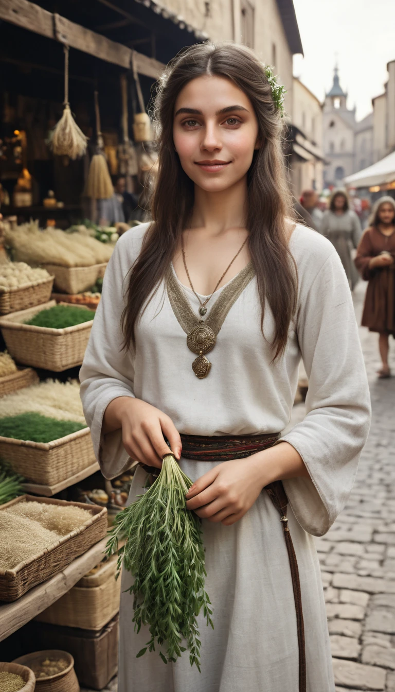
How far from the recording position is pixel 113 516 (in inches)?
153

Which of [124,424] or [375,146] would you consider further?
[375,146]

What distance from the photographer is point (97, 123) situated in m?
6.61

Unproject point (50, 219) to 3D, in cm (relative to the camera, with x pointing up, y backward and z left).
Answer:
(162, -856, 188)

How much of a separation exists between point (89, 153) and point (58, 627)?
7.27m

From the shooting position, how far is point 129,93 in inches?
373

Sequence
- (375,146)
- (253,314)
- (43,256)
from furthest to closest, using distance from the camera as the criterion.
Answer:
(375,146) → (43,256) → (253,314)

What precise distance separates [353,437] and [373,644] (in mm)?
2384

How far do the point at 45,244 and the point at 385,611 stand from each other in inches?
134

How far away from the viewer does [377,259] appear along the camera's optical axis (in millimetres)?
8383

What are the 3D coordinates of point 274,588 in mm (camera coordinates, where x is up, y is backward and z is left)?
(-592, -1633, -188)

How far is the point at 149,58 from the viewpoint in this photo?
6.96 m

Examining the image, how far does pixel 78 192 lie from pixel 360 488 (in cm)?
650

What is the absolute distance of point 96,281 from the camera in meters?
5.32

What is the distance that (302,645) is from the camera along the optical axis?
1645 millimetres

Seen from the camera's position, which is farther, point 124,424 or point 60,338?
point 60,338

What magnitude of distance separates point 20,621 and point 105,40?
506cm

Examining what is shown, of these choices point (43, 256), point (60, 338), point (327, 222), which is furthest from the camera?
point (327, 222)

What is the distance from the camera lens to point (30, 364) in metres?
4.24

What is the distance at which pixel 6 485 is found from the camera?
3.27 m

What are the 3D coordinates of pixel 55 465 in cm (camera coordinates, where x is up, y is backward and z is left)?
(-60, -338, 72)

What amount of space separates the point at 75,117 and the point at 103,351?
665cm

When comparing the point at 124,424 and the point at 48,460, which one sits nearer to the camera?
the point at 124,424
